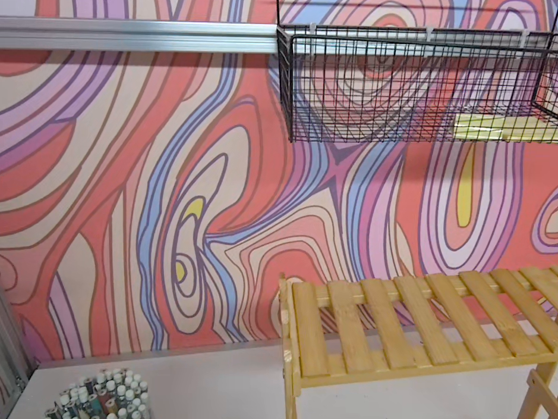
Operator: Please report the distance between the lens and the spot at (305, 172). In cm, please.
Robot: Roughly 61.1 cm from the viewpoint.
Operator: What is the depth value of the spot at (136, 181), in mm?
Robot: I'd say 597 mm.
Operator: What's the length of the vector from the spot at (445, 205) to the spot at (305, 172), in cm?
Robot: Just about 24.7 cm.
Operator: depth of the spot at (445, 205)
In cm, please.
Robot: The camera is 64.9 cm from the spot at (445, 205).
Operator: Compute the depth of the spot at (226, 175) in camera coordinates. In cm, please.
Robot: Maybe 60.4 cm.
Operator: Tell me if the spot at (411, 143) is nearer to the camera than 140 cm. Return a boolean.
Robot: True
